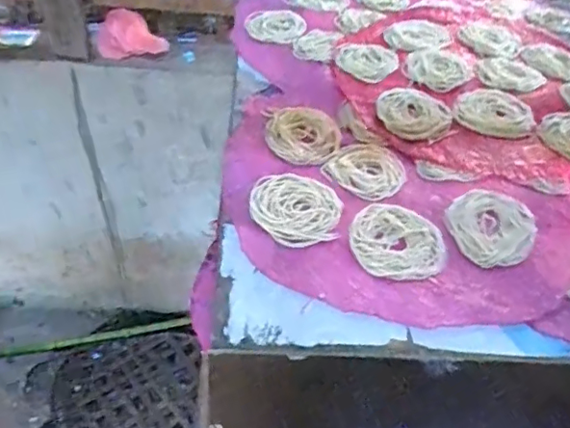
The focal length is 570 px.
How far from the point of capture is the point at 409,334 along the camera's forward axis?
411mm

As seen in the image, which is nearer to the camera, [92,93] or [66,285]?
[92,93]

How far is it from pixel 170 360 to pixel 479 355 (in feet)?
3.838

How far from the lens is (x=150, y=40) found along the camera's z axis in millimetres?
1064

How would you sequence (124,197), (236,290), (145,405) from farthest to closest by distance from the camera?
(145,405), (124,197), (236,290)

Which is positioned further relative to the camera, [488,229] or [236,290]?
[488,229]

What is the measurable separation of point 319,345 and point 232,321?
0.208 feet

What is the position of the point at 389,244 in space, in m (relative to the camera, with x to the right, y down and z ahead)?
(0.085, 0.025, 0.461)

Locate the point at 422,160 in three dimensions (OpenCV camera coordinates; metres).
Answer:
(0.129, -0.050, 0.530)

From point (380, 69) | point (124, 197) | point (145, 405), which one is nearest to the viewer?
point (380, 69)

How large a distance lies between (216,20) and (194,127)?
20.5cm

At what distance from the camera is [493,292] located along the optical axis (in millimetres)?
438

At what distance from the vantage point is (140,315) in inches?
61.62

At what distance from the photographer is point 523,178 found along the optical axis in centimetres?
50.5

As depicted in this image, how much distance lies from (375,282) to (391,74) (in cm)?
27.2

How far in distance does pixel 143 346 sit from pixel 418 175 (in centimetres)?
114.4

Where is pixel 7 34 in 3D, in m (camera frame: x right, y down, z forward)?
(-0.506, -0.327, 1.030)

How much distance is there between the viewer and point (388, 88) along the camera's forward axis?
59.6 centimetres

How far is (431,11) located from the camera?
0.714m

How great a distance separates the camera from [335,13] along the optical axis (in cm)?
72.0

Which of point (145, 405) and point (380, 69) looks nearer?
point (380, 69)

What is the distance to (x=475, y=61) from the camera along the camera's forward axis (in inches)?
25.10

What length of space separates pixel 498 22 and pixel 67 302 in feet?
4.340
